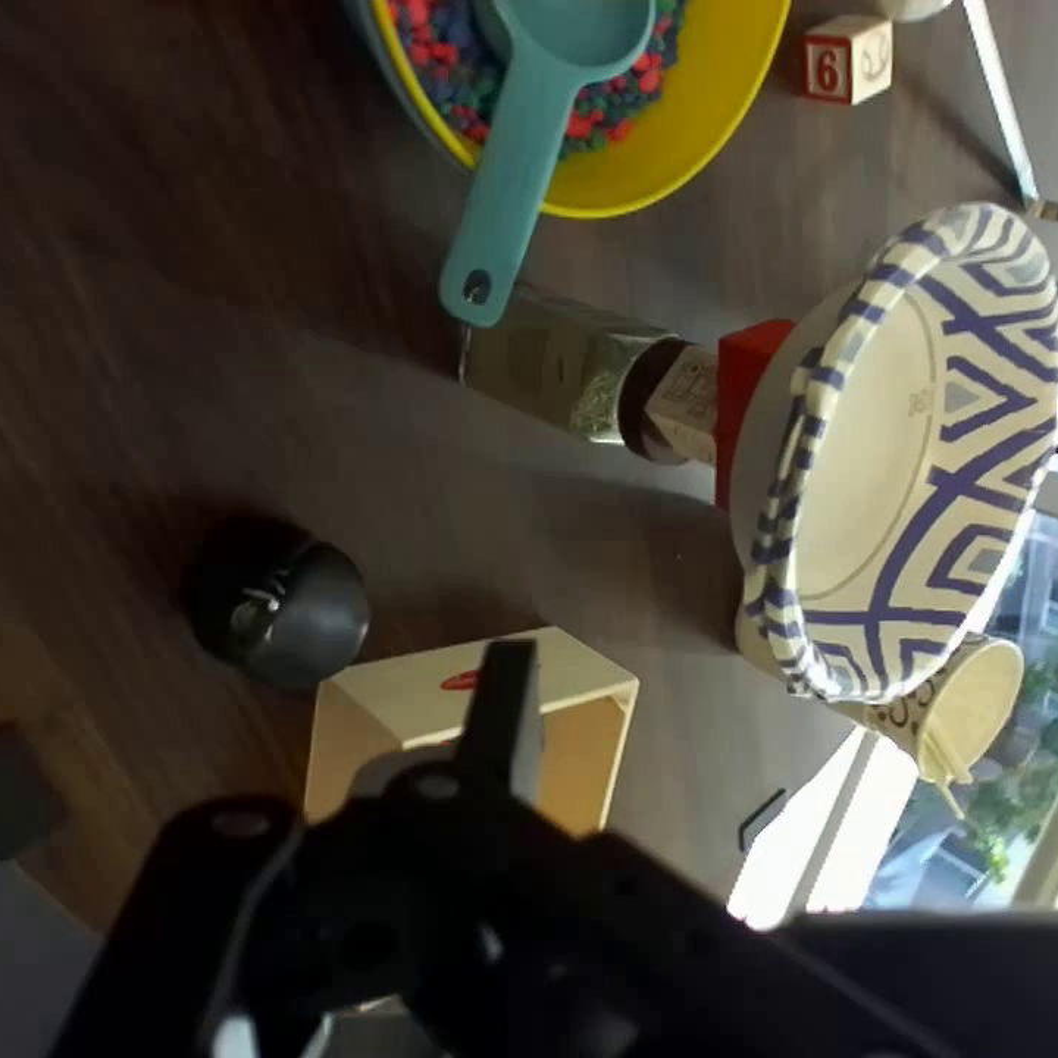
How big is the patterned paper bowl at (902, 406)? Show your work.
Real size ≈ 14.1 cm
Opposite edges: (806, 694), (978, 205)
Size in pixels = √((978 - 806)² + (694 - 205)²) = 518 px
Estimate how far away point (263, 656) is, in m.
0.362
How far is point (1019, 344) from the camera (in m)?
0.345
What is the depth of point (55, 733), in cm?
37.5
